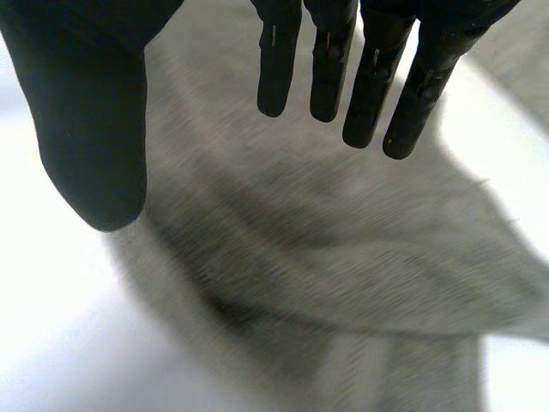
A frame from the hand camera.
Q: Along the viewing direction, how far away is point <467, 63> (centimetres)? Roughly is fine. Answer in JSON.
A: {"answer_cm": 62}
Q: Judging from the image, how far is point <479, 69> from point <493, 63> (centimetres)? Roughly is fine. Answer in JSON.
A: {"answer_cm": 2}
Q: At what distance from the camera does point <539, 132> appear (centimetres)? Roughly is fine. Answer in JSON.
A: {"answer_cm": 57}
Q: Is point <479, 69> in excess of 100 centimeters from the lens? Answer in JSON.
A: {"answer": false}
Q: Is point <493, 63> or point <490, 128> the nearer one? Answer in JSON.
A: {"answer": "point <490, 128>"}
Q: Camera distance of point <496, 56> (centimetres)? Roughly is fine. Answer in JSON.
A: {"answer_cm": 60}
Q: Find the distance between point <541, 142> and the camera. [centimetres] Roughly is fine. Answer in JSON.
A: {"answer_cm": 55}
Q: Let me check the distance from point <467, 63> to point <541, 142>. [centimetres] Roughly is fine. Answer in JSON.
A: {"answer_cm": 19}
